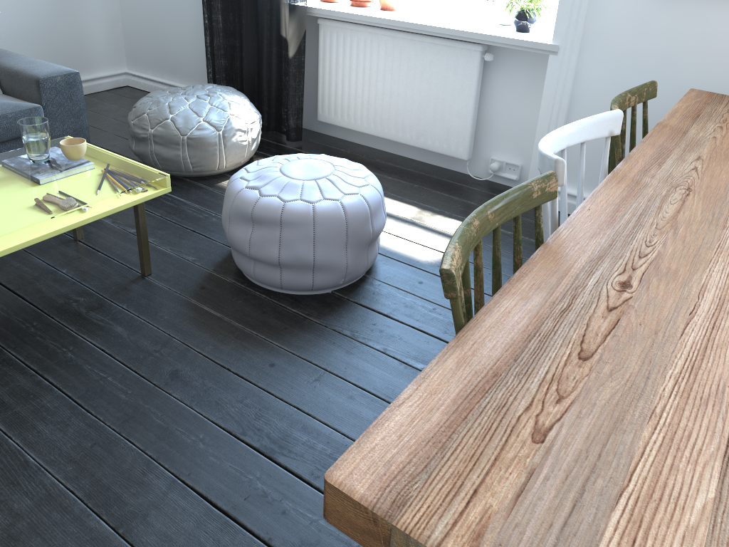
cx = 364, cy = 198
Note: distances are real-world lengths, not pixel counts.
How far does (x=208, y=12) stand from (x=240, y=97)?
0.77 metres

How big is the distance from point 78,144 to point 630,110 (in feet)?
7.22

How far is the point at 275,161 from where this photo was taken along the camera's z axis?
2.40 m

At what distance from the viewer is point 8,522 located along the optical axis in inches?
54.4

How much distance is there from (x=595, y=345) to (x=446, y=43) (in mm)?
2404

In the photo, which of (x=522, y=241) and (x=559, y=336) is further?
(x=522, y=241)

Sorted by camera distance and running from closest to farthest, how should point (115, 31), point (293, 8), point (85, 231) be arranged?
point (85, 231), point (293, 8), point (115, 31)

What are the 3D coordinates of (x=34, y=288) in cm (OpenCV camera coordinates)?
(-116, 32, 220)

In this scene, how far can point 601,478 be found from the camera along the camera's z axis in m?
0.68

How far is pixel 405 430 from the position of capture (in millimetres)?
725

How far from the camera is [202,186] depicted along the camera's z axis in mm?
3063

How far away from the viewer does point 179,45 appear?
4197 mm

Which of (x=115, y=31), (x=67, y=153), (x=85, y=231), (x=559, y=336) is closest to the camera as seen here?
(x=559, y=336)

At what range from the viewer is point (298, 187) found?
86.2 inches

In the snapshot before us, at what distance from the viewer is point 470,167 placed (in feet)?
11.0

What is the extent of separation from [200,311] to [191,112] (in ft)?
4.10

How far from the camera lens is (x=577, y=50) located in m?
2.70

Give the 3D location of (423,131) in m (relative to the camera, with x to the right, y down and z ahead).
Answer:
(0.31, -0.36, 3.34)

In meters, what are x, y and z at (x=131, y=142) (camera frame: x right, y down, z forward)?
(-1.18, -0.28, 3.19)

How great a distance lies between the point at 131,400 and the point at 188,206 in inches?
49.0

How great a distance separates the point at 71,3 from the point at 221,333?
3094 mm

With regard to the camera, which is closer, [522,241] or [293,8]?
[522,241]

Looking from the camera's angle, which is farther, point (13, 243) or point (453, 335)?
point (453, 335)
